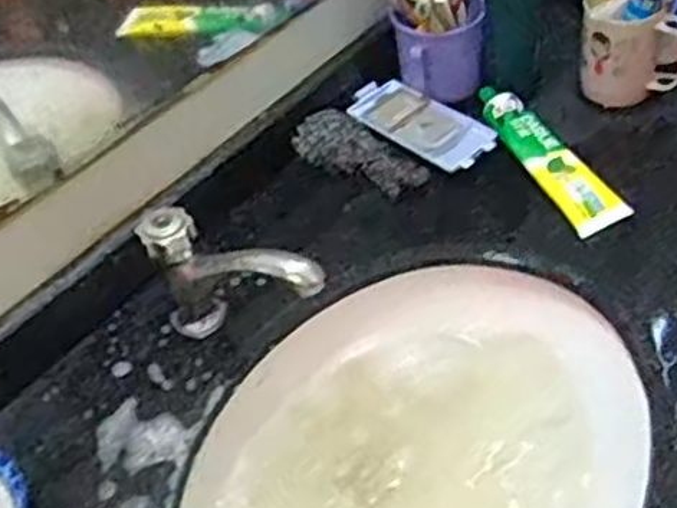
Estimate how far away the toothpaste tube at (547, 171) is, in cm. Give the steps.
Opposite edges: (479, 95), (614, 225)
Physical size ≈ 17.7 cm
Apparent size = √((614 - 479)² + (225 - 95)²) = 187 px
Focal length ≈ 890 px
Depth = focal length × physical size / apparent size = 890 × 17.7 / 187 = 84.2 cm
